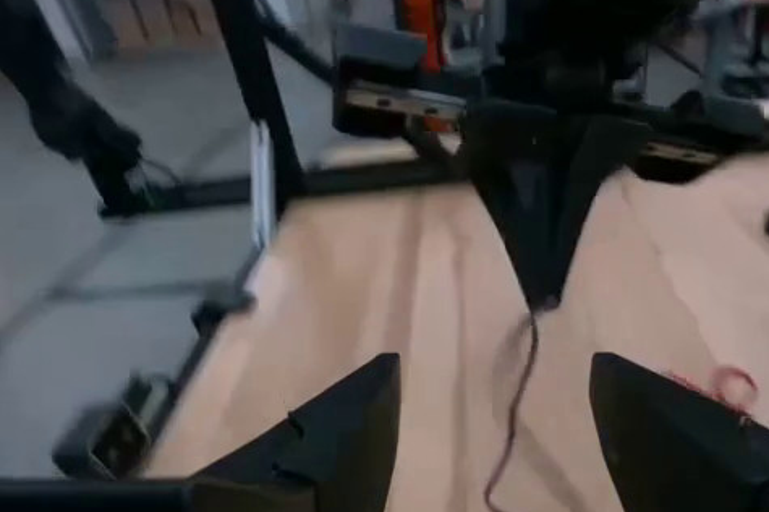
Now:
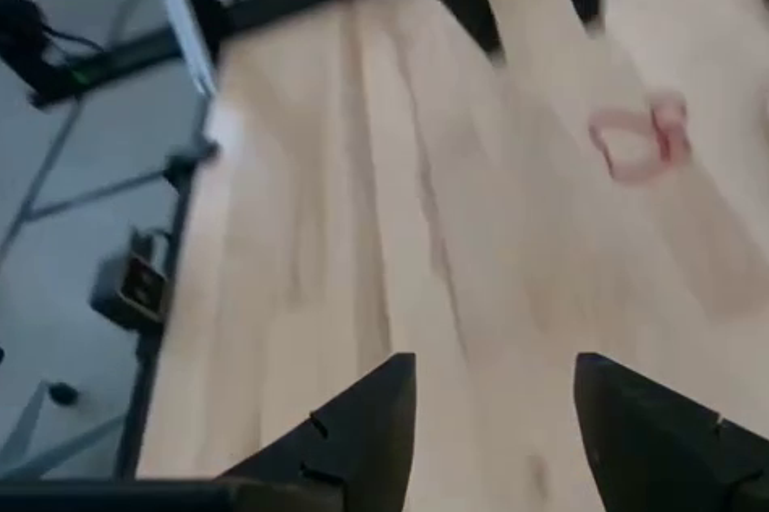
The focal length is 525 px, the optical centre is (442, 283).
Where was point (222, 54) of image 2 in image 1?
[287, 212]
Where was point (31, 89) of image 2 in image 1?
[101, 200]
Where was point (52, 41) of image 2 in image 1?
[139, 165]
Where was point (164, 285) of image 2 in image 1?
[143, 449]
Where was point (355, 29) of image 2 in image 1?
[418, 218]
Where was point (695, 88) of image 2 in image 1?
[765, 363]
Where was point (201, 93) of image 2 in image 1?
[256, 242]
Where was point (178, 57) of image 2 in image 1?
[247, 204]
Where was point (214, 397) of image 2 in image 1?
out of view
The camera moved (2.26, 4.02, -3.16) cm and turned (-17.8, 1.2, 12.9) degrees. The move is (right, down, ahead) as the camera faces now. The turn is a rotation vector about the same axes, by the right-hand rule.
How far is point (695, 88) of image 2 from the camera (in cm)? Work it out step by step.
Same point in image 1: (765, 363)
Lens distortion: small
Corrected for the turn = (765, 363) rotated by (17.8, -1.2, -12.9) degrees = (748, 126)
Disparity in x = 748 - 695 = 53 px
Pixels from centre = 748 - 442 = 306 px
Depth = (focal length · move right - pixels from centre · move ahead) / disparity = (525 · 2.26 - 306 · (-3.16)) / 53 = (1186.5 - (-966.96)) / 53 = 2153.46 / 53 = 40.6 cm
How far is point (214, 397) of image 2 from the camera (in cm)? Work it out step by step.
Same point in image 1: out of view, so can't triangulate
Depth by eye ≈ 35.8 cm
